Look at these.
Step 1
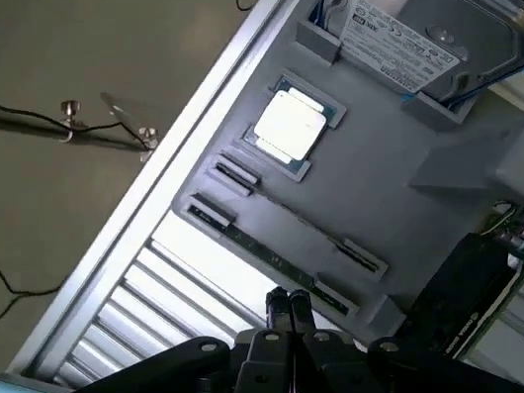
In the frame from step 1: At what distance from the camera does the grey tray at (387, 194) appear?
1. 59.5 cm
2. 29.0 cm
2
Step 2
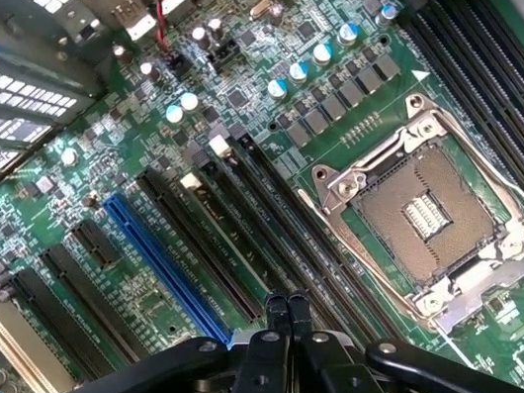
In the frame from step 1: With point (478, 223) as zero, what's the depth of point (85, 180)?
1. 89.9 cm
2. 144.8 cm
1
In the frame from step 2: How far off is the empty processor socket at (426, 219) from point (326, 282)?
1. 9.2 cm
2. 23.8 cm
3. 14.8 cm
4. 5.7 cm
4
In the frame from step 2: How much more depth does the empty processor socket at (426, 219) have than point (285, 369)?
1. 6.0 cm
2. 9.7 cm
2
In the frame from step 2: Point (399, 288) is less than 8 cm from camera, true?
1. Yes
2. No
2
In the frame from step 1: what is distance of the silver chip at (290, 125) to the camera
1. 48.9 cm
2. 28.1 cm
2
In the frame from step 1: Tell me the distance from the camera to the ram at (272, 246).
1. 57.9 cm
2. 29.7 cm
2
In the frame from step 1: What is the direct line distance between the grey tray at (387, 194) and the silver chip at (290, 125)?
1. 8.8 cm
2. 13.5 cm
1
